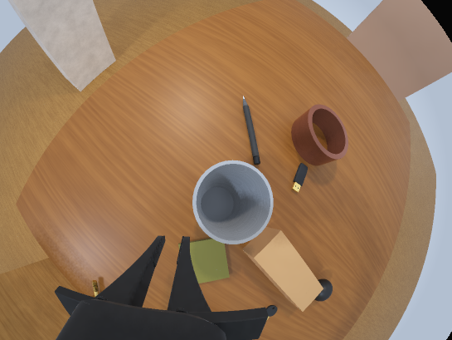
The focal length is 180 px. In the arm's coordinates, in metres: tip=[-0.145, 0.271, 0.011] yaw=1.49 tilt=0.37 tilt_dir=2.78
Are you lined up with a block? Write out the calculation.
Block: at (284, 267)
Where the gripper would land: (178, 227)
Error right in the image ~ 0.128 m
Error up in the image ~ -0.052 m
Image right, in the arm's axes = (cos(yaw), sin(yaw)) = (cos(1.49), sin(1.49)) = (0.081, 0.997)
Image up, in the arm's axes = (-sin(yaw), cos(yaw)) = (-0.997, 0.081)
Move = error right * image right + error up * image up = 0.128 * (0.081, 0.997) + (-0.052) * (-0.997, 0.081) = (0.062, 0.123) m
New position = tip + move = (-0.145, 0.271) + (0.062, 0.123) = (-0.083, 0.394) m
Length of the move = sqrt(0.062**2 + 0.123**2) = 0.138 m
Lined up (within 0.02 m)? 0.138 >= 0.02, so no
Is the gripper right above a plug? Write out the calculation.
Plug: at (299, 177)
Where the gripper would land: (178, 227)
Error right in the image ~ 0.180 m
Error up in the image ~ 0.067 m
Image right, in the arm's axes = (cos(yaw), sin(yaw)) = (cos(1.49), sin(1.49)) = (0.081, 0.997)
Image up, in the arm's axes = (-sin(yaw), cos(yaw)) = (-0.997, 0.081)
Move = error right * image right + error up * image up = 0.180 * (0.081, 0.997) + 0.067 * (-0.997, 0.081) = (-0.052, 0.185) m
New position = tip + move = (-0.145, 0.271) + (-0.052, 0.185) = (-0.197, 0.456) m
Length of the move = sqrt((-0.052)**2 + 0.185**2) = 0.192 m
Lined up (within 0.02 m)? 0.192 >= 0.02, so no
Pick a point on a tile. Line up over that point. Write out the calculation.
Tile: at (208, 259)
Where the gripper would land: (178, 227)
Error right in the image ~ 0.039 m
Error up in the image ~ -0.043 m
Image right, in the arm's axes = (cos(yaw), sin(yaw)) = (cos(1.49), sin(1.49)) = (0.081, 0.997)
Image up, in the arm's axes = (-sin(yaw), cos(yaw)) = (-0.997, 0.081)
Move = error right * image right + error up * image up = 0.039 * (0.081, 0.997) + (-0.043) * (-0.997, 0.081) = (0.046, 0.035) m
New position = tip + move = (-0.145, 0.271) + (0.046, 0.035) = (-0.099, 0.306) m
Length of the move = sqrt(0.046**2 + 0.035**2) = 0.058 m
Lined up before moving (within 0.02 m)? 0.058 >= 0.02, so no
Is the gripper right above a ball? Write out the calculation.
Ball: at (326, 290)
Where the gripper would land: (178, 227)
Error right in the image ~ 0.221 m
Error up in the image ~ -0.115 m
Image right, in the arm's axes = (cos(yaw), sin(yaw)) = (cos(1.49), sin(1.49)) = (0.081, 0.997)
Image up, in the arm's axes = (-sin(yaw), cos(yaw)) = (-0.997, 0.081)
Move = error right * image right + error up * image up = 0.221 * (0.081, 0.997) + (-0.115) * (-0.997, 0.081) = (0.133, 0.211) m
New position = tip + move = (-0.145, 0.271) + (0.133, 0.211) = (-0.012, 0.482) m
Length of the move = sqrt(0.133**2 + 0.211**2) = 0.249 m
Lined up (within 0.02 m)? 0.249 >= 0.02, so no
